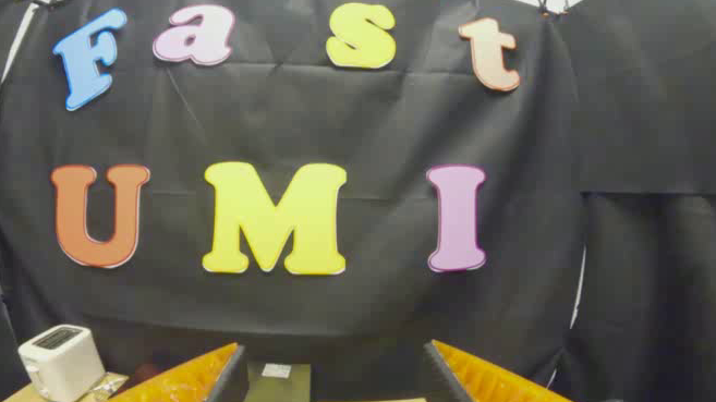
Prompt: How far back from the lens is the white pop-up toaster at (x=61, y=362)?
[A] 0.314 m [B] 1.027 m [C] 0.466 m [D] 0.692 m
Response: [C] 0.466 m

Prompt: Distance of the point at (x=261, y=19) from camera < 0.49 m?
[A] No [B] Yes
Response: [A] No

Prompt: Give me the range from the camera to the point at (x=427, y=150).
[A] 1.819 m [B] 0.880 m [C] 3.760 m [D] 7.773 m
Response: [B] 0.880 m

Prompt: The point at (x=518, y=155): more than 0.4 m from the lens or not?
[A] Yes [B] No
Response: [A] Yes

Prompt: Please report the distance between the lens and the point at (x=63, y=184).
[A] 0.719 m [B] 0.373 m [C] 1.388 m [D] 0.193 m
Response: [A] 0.719 m

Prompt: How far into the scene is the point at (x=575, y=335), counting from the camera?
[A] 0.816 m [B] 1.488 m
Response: [A] 0.816 m

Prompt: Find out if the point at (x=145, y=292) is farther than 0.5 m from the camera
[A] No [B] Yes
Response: [B] Yes

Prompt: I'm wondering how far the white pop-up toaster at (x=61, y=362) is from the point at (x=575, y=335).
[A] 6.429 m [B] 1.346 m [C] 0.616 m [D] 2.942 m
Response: [B] 1.346 m

